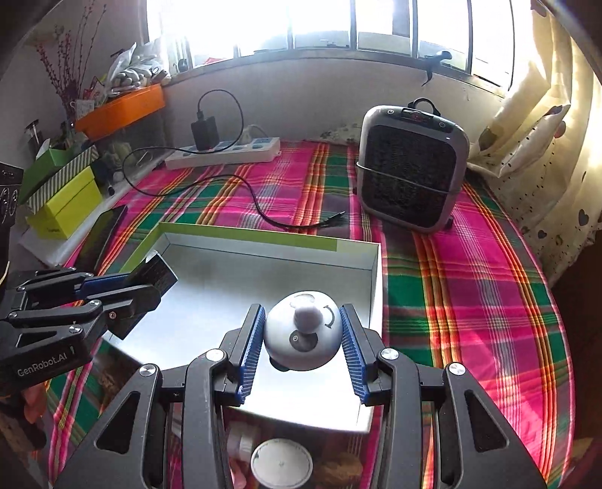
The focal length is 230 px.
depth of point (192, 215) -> roughly 29 centimetres
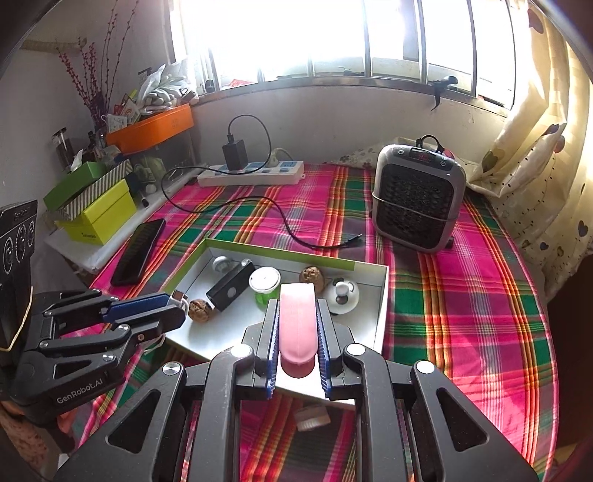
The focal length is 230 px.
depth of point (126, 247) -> roughly 35 centimetres
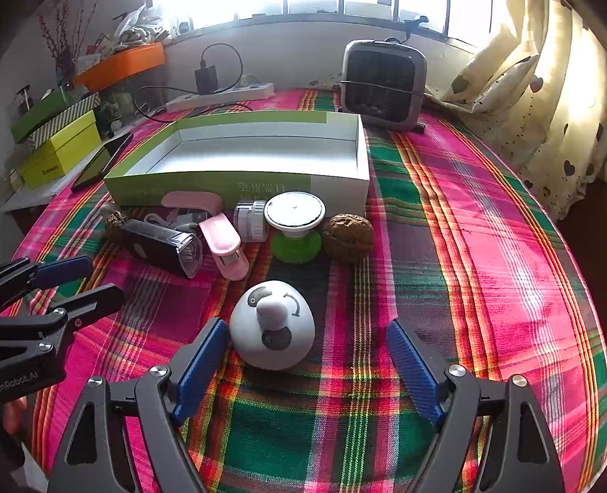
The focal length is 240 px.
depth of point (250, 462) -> roughly 7 centimetres
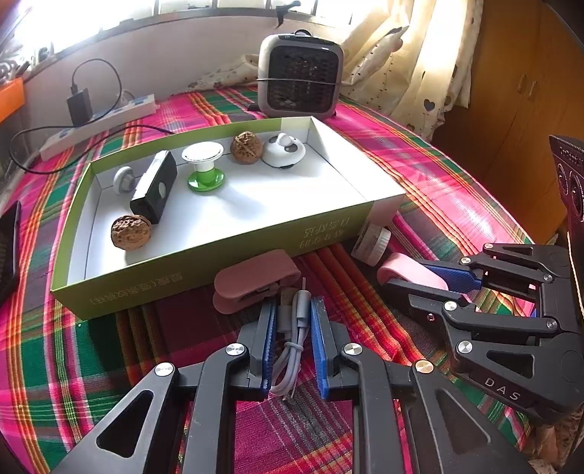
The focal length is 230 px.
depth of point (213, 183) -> roughly 18 centimetres
